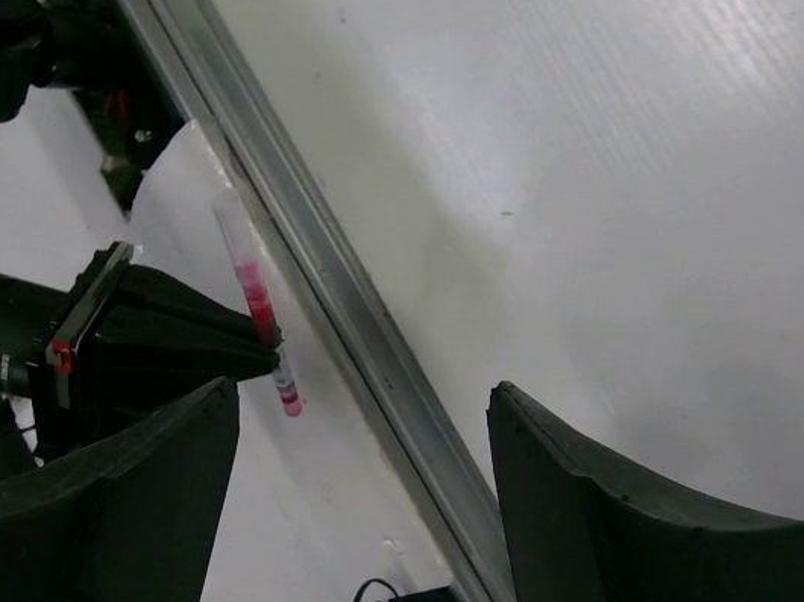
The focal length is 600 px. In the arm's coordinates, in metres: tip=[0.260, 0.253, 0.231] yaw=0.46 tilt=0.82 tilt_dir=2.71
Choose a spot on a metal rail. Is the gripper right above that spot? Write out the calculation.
Metal rail: at (342, 275)
Spot straight below the gripper: (597, 264)
Gap right in the picture ≈ -0.176 m
Gap up in the picture ≈ -0.027 m
Picture right, in the arm's axes = (cos(yaw), sin(yaw)) = (cos(0.46), sin(0.46)) = (0.896, 0.444)
Picture up, in the arm's axes = (-sin(yaw), cos(yaw)) = (-0.444, 0.896)
Move = gap right * picture right + gap up * picture up = -0.176 * (0.896, 0.444) + (-0.027) * (-0.444, 0.896) = (-0.146, -0.102) m
Goal = tip + move = (0.260, 0.253) + (-0.146, -0.102) = (0.114, 0.151) m
Length of the move = sqrt((-0.146)^2 + (-0.102)^2) = 0.178 m
Lined up (within 0.02 m)? 0.178 >= 0.02, so no
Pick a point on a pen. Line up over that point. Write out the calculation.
Pen: at (255, 293)
Spot straight below the gripper: (597, 264)
Gap right in the picture ≈ -0.100 m
Gap up in the picture ≈ 0.001 m
Picture right, in the arm's axes = (cos(yaw), sin(yaw)) = (cos(0.46), sin(0.46)) = (0.896, 0.444)
Picture up, in the arm's axes = (-sin(yaw), cos(yaw)) = (-0.444, 0.896)
Move = gap right * picture right + gap up * picture up = -0.100 * (0.896, 0.444) + 0.001 * (-0.444, 0.896) = (-0.090, -0.044) m
Goal = tip + move = (0.260, 0.253) + (-0.090, -0.044) = (0.170, 0.209) m
Length of the move = sqrt((-0.090)^2 + (-0.044)^2) = 0.100 m
Lined up before the move (within 0.02 m)? 0.100 >= 0.02, so no
